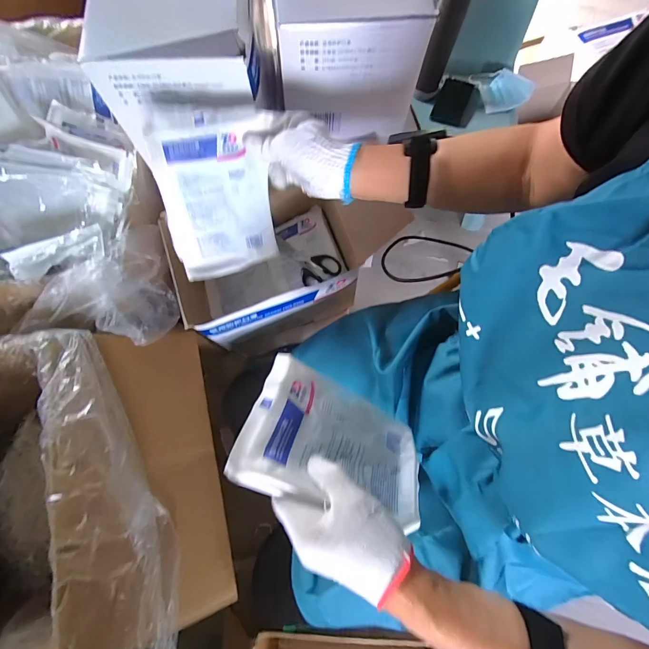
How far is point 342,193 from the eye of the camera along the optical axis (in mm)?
417

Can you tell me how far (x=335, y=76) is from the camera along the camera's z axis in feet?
1.556

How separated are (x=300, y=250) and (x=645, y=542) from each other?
577 mm

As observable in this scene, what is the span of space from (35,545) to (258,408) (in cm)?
72.1

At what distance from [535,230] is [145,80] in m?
0.464

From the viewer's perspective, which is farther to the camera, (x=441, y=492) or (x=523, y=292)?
(x=441, y=492)

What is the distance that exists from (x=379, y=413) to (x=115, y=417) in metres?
0.346

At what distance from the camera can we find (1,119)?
0.541 meters

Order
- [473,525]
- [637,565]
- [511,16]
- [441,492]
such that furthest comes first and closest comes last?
[511,16] → [441,492] → [473,525] → [637,565]

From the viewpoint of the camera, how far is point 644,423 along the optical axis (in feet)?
0.537

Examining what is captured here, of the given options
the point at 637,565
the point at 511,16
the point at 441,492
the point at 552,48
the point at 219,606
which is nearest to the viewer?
the point at 637,565

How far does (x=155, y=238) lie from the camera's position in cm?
55.8

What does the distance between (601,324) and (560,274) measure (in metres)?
0.038

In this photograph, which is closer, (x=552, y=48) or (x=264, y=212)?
(x=264, y=212)

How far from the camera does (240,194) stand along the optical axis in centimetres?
45.3

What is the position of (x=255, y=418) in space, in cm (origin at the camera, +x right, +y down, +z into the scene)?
(-6.4, 8.7, 32.2)

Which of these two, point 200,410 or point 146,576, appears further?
point 200,410

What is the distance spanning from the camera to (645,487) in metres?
0.168

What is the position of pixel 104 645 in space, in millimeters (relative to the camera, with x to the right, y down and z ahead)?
(-251, 367, 399)

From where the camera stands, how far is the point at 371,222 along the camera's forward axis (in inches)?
20.50

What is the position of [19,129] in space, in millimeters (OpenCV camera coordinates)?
(-478, -305, 548)

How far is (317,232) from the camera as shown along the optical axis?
66.4cm

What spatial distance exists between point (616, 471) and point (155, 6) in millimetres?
647
